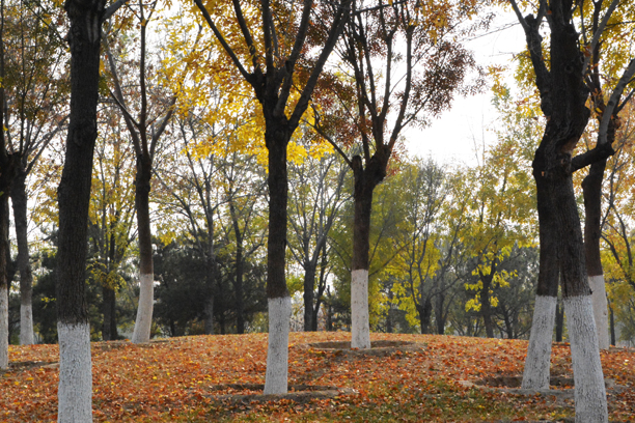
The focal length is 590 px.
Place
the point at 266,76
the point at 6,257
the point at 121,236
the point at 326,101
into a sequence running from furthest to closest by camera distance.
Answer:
the point at 121,236 → the point at 326,101 → the point at 6,257 → the point at 266,76

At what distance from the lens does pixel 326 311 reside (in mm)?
40972

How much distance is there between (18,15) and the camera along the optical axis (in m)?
12.5

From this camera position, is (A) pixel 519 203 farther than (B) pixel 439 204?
No

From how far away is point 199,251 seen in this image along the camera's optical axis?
29.8m

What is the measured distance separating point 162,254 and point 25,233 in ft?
52.9

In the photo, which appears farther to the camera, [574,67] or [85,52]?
[574,67]

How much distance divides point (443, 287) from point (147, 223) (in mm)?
24449

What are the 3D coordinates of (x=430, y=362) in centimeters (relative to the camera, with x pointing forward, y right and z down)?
(1200, 227, 305)

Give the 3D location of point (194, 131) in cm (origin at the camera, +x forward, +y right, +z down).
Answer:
(2505, -522, -340)

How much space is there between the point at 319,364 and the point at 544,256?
4.83 m

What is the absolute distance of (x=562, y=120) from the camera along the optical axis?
7143 millimetres

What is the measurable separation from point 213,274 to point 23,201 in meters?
9.98

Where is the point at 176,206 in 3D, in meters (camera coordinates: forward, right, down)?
(26.06, -6.22, -0.20)

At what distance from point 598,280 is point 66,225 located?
11.3m

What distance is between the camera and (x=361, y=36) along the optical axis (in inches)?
537

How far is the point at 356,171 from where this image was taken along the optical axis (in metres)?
13.4

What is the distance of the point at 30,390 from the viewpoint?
9.83 meters

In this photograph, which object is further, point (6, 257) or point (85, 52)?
point (6, 257)

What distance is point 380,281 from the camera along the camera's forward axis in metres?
33.4

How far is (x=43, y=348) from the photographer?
49.3 ft

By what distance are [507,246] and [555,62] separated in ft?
60.0

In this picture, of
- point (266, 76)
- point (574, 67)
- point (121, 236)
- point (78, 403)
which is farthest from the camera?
point (121, 236)
